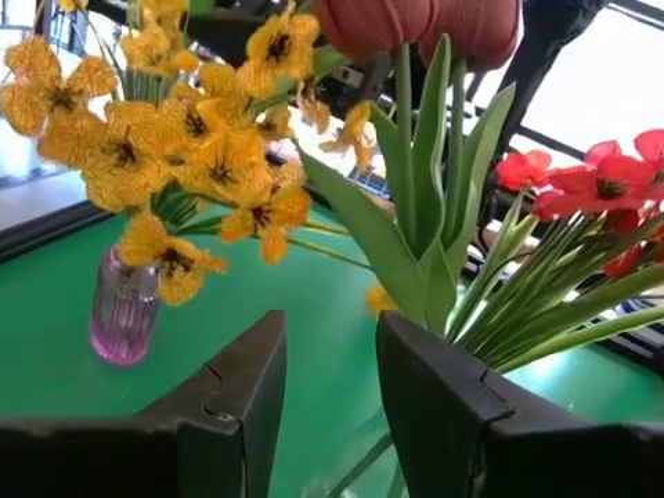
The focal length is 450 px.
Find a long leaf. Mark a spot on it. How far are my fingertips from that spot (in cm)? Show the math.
Where the fingertips would meet: pixel (333, 332), depth ≈ 11.0 cm
Long leaf: pixel (430, 130), depth ≈ 16.4 cm
Forward = object depth − fingertip depth = 16.4 − 11.0 = 5.4 cm
Right of the fingertips ≈ 4.1 cm
Down from the fingertips ≈ -6.4 cm
Total distance = √(forward² + right² + down²) = √(5.4² + 4.1² + (-6.4)²) = 9.3 cm
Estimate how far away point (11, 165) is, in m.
2.08
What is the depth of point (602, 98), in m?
2.75
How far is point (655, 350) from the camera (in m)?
0.64
